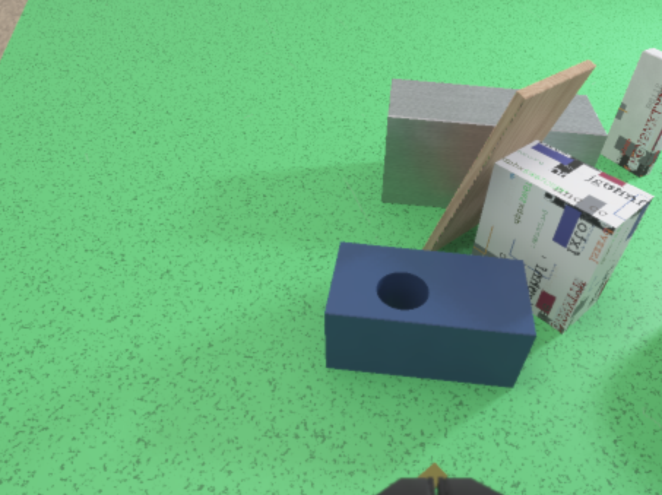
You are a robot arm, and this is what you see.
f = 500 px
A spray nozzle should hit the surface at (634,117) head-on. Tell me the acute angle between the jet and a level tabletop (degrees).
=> 0
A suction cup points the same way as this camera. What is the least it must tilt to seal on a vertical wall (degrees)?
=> 41
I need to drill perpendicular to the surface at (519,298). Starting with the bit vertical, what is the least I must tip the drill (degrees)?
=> 0
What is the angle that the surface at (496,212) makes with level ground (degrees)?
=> 90
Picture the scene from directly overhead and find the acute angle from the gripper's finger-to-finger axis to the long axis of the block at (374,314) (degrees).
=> 5
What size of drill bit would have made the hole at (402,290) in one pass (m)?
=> 0.027
